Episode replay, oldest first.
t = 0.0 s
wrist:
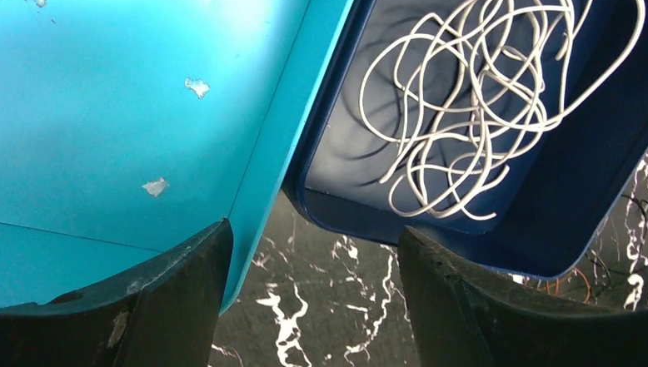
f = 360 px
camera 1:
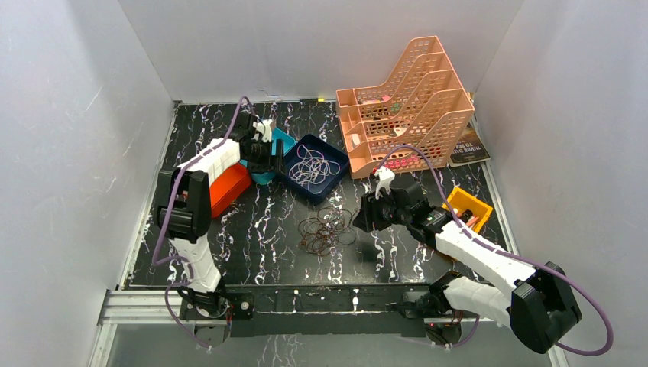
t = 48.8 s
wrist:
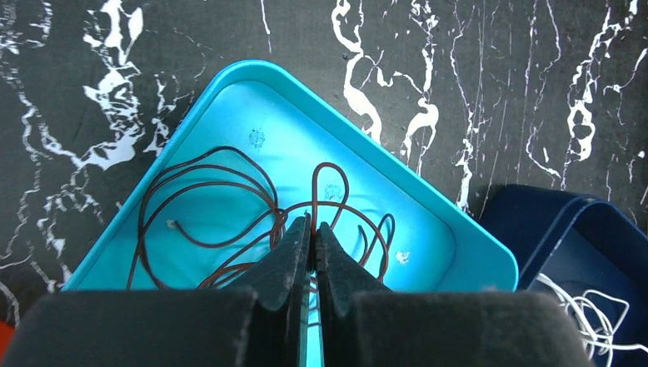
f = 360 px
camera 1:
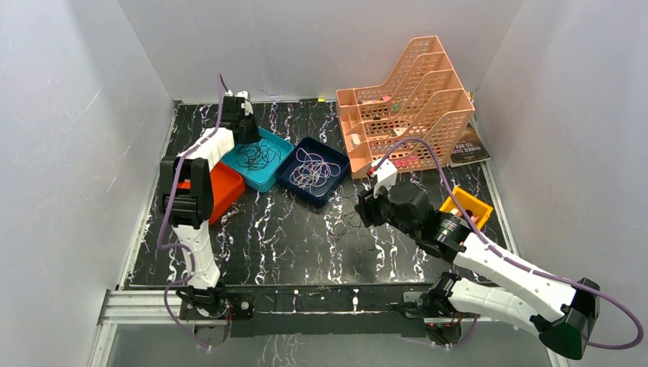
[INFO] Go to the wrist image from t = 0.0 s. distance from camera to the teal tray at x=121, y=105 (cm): 14.7
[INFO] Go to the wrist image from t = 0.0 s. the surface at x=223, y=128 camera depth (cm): 16.3
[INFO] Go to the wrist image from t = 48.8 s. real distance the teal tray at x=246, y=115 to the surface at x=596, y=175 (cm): 26.0
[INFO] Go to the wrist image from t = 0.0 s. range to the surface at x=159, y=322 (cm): 8.1
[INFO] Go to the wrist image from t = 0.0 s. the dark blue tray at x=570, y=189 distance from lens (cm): 22.9
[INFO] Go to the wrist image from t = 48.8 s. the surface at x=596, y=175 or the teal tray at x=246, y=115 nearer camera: teal tray at x=246, y=115
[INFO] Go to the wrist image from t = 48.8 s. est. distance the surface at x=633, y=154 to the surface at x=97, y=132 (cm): 36.9
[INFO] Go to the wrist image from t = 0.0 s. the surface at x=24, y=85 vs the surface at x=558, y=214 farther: surface at x=558, y=214
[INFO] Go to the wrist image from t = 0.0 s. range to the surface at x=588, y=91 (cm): 21.7
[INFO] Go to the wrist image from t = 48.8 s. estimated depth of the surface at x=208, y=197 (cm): 19.8
